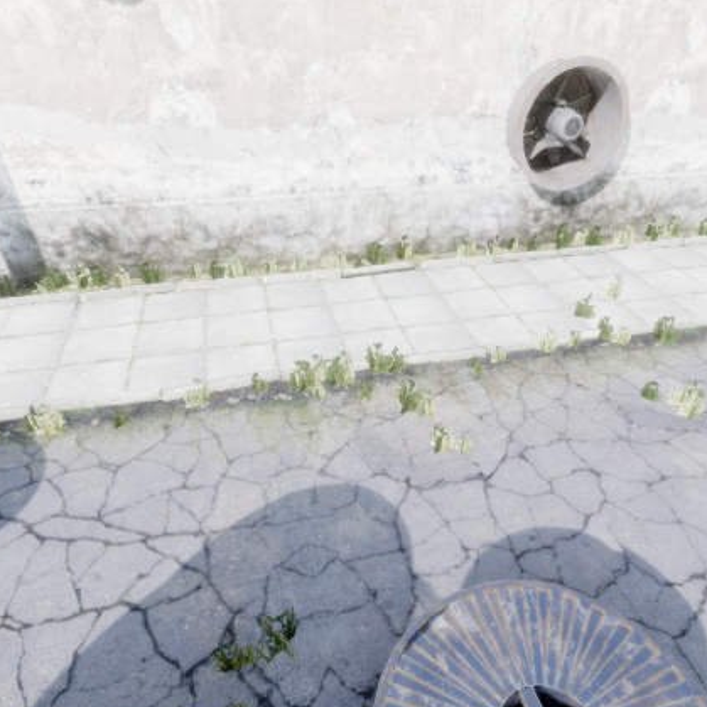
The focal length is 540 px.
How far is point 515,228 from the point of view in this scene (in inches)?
439

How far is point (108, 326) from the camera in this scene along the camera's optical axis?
8732 millimetres

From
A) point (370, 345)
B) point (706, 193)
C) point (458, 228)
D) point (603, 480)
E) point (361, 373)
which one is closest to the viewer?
point (603, 480)

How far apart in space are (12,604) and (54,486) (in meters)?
1.38

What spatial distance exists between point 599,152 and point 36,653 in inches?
439

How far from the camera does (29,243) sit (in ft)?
31.2

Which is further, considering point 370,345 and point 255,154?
point 255,154

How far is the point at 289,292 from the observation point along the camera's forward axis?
9649 millimetres

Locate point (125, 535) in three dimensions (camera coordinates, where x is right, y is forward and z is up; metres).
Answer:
(-2.20, 5.36, -1.79)

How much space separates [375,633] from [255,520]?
1690 millimetres

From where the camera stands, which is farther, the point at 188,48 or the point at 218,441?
the point at 188,48

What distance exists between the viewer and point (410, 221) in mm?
10613

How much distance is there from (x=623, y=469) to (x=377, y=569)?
10.1 ft

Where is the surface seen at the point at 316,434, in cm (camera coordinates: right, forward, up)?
(-43, 653, -99)

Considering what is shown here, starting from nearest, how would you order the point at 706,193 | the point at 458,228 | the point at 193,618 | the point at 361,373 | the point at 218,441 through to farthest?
the point at 193,618
the point at 218,441
the point at 361,373
the point at 458,228
the point at 706,193

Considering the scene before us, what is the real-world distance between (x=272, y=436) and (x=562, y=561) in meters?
3.49

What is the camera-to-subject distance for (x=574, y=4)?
9090mm

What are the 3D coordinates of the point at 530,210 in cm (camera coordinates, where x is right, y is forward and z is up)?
(367, 1099, 293)

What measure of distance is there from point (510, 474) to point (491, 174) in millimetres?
6664

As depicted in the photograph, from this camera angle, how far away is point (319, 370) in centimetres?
715

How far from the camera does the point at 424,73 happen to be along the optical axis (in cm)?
923

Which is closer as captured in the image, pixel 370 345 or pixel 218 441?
pixel 218 441

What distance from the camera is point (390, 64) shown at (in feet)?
29.8
